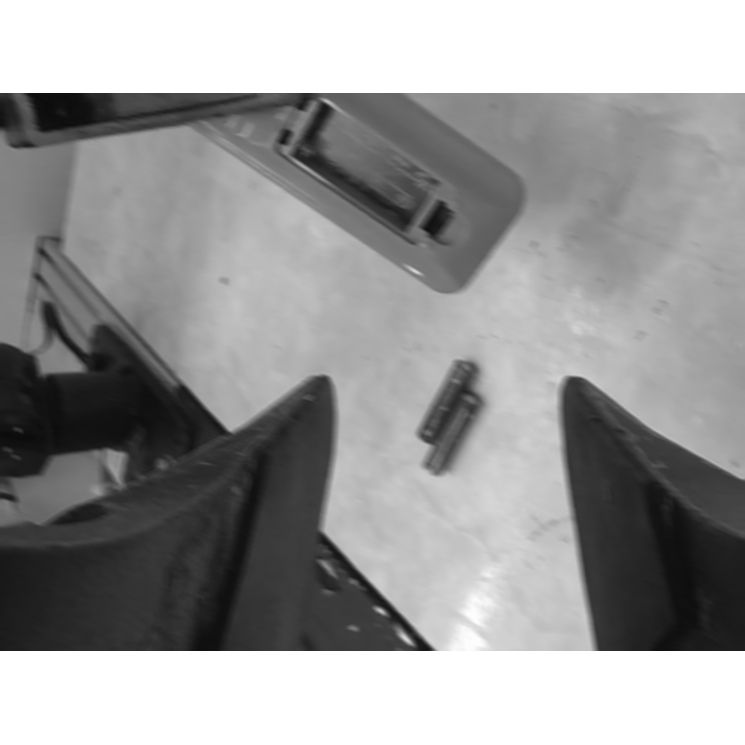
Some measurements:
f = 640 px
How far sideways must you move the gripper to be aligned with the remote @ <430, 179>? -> left by 0.7 cm
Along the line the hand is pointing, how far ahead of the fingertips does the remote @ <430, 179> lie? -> approx. 8.0 cm
